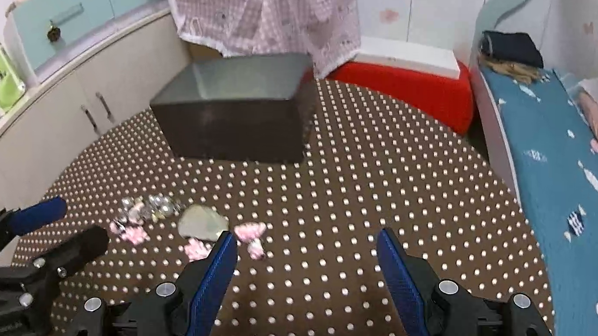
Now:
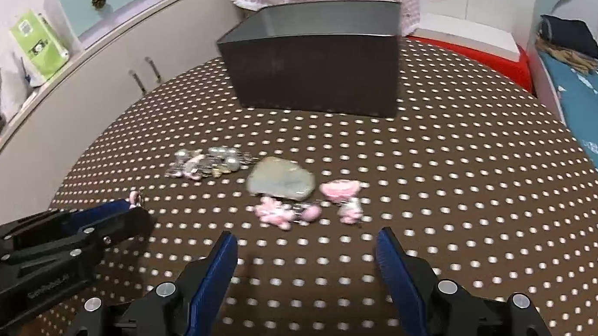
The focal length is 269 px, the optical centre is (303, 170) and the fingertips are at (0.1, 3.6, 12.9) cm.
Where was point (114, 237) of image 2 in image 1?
[69, 268]
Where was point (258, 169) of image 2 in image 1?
[186, 216]
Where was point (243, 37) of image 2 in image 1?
[172, 98]
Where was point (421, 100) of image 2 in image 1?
[329, 143]
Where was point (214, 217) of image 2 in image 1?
[155, 255]
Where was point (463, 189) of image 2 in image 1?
[355, 225]
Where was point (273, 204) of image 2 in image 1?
[198, 245]
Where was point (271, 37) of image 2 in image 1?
[195, 98]
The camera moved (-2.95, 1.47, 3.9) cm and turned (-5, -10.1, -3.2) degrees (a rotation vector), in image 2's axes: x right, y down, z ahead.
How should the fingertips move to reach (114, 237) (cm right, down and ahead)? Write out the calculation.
Match in image 1: (69, 268)
Lens distortion: too large to triangulate
Estimated depth ≈ 13.2 cm
Right of the camera ≈ -11.7 cm
Down from the camera ≈ 4.1 cm
From the fingertips = (right, down, depth) - fingertips = (-11.7, 4.1, 13.2) - (0.1, 3.6, 12.9) = (-11.8, 0.5, 0.3) cm
Between the fingers? no
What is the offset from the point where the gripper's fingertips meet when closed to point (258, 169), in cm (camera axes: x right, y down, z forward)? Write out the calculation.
Match in image 1: (186, 216)
Lens distortion: too large to triangulate
Estimated depth ≈ 17.6 cm
Right of the camera = (x - centre x) · depth / focal length = (258 - 303) · 17.6 / 269 = -2.9 cm
Down from the camera = (y - centre y) · depth / focal length = (169 - 170) · 17.6 / 269 = -0.1 cm
From the fingertips = (right, down, depth) - fingertips = (-2.9, -0.1, 17.6) - (0.1, 3.6, 12.9) = (-3.0, -3.7, 4.7) cm
Between the fingers? no
